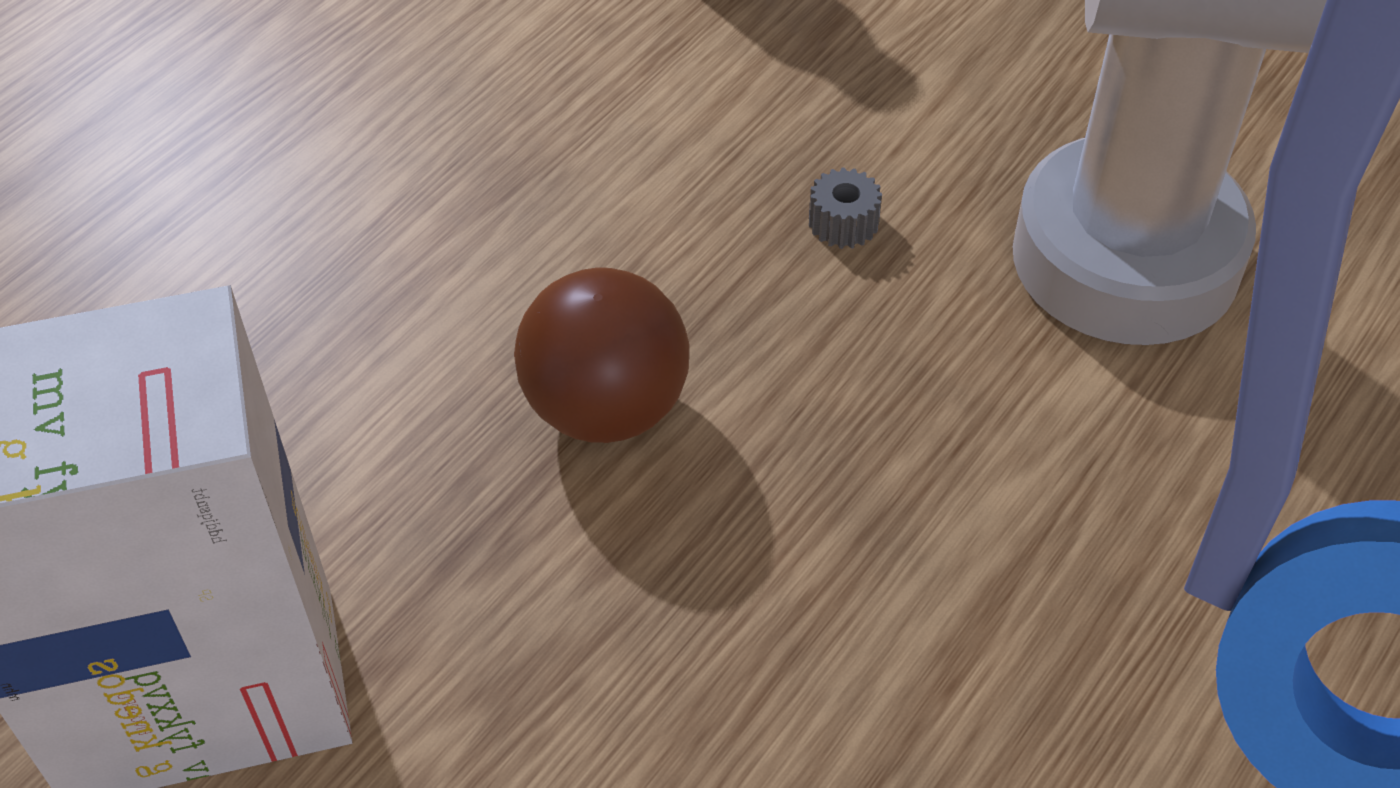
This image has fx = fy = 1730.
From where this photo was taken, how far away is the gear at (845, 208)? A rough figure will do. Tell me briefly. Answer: Around 728 millimetres.
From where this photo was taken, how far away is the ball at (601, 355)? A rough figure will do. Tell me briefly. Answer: Around 627 millimetres.
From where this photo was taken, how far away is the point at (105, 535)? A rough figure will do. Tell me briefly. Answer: Around 474 millimetres.
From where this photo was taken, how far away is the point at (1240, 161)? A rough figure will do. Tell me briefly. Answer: Around 771 millimetres.
